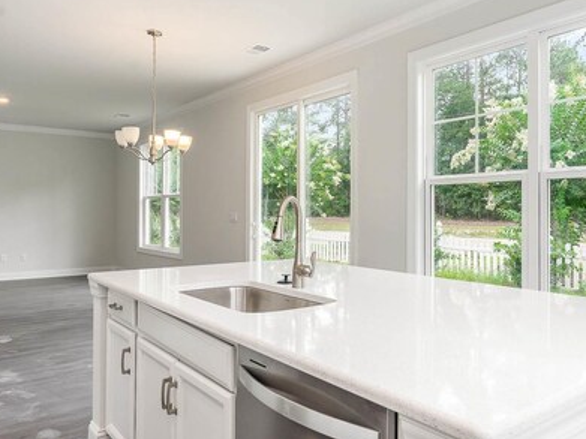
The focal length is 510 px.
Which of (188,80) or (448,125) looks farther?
(188,80)

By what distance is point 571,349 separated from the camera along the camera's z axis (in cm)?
115

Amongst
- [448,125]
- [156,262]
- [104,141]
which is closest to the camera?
[448,125]

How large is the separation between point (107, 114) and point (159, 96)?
5.19 feet

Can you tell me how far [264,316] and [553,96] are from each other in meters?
2.41

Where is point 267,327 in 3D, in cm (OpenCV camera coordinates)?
(-7, 29, 141)

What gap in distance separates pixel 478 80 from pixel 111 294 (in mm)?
2632

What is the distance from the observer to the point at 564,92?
114 inches

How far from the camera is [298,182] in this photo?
5110mm

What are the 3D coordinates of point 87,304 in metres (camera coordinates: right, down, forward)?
(-2.45, 1.02, 6.37)

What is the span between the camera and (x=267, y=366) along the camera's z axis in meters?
1.30

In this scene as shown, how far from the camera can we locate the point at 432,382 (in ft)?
3.13

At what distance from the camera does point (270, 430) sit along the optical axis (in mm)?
1310

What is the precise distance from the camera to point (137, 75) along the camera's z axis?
5.55 m

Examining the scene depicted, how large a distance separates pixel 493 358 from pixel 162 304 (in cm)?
113

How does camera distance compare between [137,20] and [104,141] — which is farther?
[104,141]

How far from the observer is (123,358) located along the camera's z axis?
2.24 meters

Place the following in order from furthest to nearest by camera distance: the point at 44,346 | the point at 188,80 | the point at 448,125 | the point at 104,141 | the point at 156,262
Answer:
the point at 104,141
the point at 156,262
the point at 188,80
the point at 44,346
the point at 448,125

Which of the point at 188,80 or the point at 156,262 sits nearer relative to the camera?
the point at 188,80

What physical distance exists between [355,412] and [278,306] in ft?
3.77

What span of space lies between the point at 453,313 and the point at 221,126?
5148mm

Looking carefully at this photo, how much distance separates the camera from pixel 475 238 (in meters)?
3.40

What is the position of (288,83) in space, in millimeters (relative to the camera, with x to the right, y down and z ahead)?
(-37, -1377, 5137)
